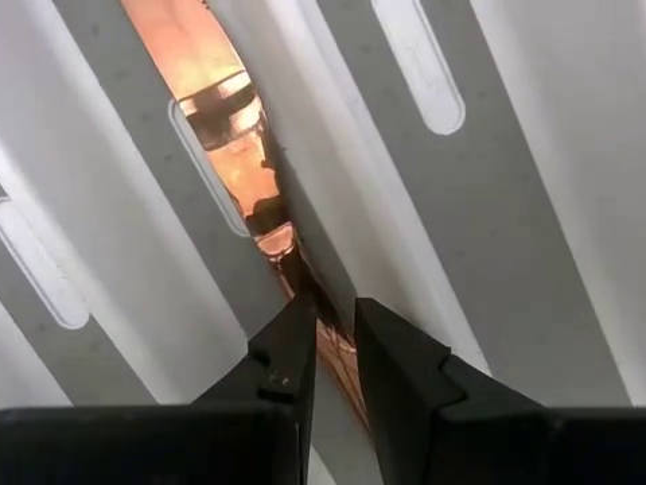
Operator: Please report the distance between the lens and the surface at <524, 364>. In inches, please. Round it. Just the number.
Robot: 5
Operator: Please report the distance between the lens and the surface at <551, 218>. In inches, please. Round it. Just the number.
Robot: 4
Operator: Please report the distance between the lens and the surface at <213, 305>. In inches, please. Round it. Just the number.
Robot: 4
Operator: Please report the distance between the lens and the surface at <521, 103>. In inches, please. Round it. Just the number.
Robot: 4
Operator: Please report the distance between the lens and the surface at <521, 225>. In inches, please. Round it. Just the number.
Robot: 4
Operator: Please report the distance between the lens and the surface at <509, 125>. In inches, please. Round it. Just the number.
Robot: 4
